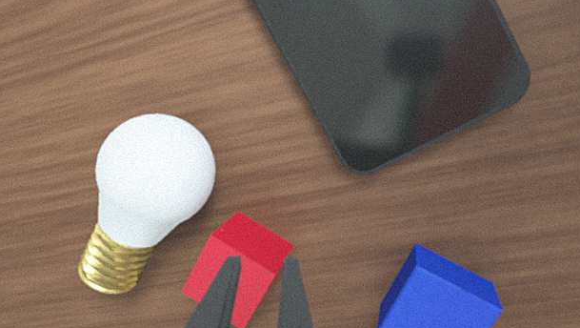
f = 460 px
How far is the phone @ (384, 36) from me, looking through this camera?
16.7 cm

how about the cube @ (255, 261), is it farther than 40 cm from the camera
True or false?
false

Pick the farther one: the surface at (258, 317) or the block @ (438, 309).
the surface at (258, 317)

